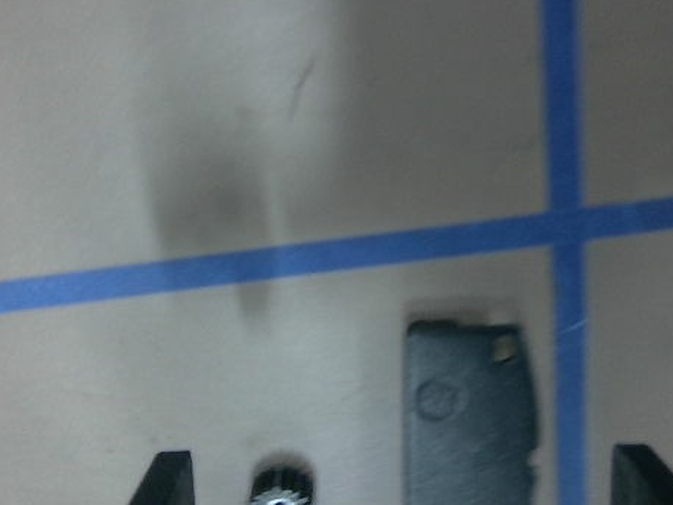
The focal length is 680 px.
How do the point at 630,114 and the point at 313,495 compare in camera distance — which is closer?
the point at 630,114

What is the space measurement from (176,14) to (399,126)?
6.7 centimetres

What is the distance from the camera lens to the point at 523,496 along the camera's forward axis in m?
0.22

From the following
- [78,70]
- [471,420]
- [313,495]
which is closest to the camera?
[78,70]

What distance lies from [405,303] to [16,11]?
0.14m

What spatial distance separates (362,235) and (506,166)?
46mm

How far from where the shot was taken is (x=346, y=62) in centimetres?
18.3

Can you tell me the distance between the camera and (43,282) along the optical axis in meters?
0.21

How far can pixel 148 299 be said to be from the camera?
0.682 ft

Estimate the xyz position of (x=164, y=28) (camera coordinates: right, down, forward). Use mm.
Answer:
(-46, -60, 181)

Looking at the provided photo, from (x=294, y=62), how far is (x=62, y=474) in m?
0.15

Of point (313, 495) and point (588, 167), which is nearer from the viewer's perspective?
point (588, 167)

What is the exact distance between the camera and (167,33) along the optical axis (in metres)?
0.18

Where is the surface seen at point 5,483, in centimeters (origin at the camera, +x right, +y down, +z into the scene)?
(-10.9, 7.6, 23.1)

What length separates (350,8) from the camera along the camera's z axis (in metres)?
0.18

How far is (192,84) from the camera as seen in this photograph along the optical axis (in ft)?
0.61

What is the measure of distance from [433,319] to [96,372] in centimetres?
10.6

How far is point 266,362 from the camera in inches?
8.45

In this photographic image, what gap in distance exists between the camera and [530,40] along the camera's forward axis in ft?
0.59

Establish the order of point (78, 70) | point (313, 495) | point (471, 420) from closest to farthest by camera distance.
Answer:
point (78, 70)
point (471, 420)
point (313, 495)

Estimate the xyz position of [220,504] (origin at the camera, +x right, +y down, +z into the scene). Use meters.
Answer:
(-0.038, 0.084, 0.233)

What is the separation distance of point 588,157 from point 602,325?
0.174 ft

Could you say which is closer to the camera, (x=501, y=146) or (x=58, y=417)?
(x=501, y=146)
